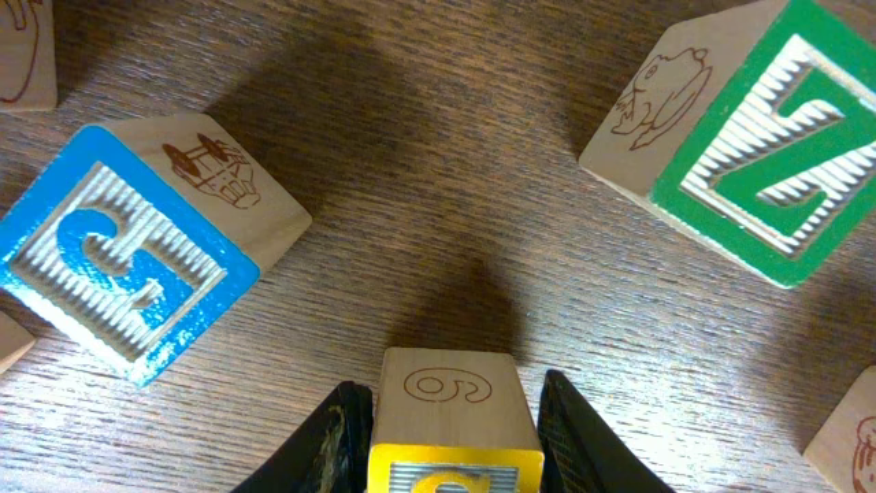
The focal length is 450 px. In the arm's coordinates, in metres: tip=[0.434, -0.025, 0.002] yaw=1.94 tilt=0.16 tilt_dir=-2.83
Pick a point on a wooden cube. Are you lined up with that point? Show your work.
Wooden cube: at (455, 437)
Where the gripper would land: (434, 404)
Gap right in the image ≈ 0.004 m
Gap up in the image ≈ 0.007 m, after correcting for the viewing angle (in raw pixels, the point is below the landing spot)
Image right, in the arm's axes = (cos(yaw), sin(yaw)) = (cos(1.94), sin(1.94)) = (-0.361, 0.933)
Image up, in the arm's axes = (-sin(yaw), cos(yaw)) = (-0.933, -0.361)
Move = gap right × image right + gap up × image up = 0.004 × (-0.361, 0.933) + 0.007 × (-0.933, -0.361) = (-0.008, 0.001) m
Target = tip + move = (0.434, -0.025) + (-0.008, 0.001) = (0.426, -0.024) m
Distance to move = √((-0.008)² + 0.001²) = 0.008 m
Lined up (within 0.02 m)? 0.008 < 0.02, so yes
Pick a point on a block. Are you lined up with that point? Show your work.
Block: at (153, 221)
Where the gripper would land: (434, 404)
Gap right in the image ≈ -0.040 m
Gap up in the image ≈ 0.044 m
Image right, in the arm's axes = (cos(yaw), sin(yaw)) = (cos(1.94), sin(1.94)) = (-0.361, 0.933)
Image up, in the arm's axes = (-sin(yaw), cos(yaw)) = (-0.933, -0.361)
Move = gap right × image right + gap up × image up = -0.040 × (-0.361, 0.933) + 0.044 × (-0.933, -0.361) = (-0.027, -0.053) m
Target = tip + move = (0.434, -0.025) + (-0.027, -0.053) = (0.407, -0.078) m
Distance to move = √((-0.027)² + (-0.053)²) = 0.059 m
Lined up (within 0.02 m)? 0.059 ≥ 0.02, so no
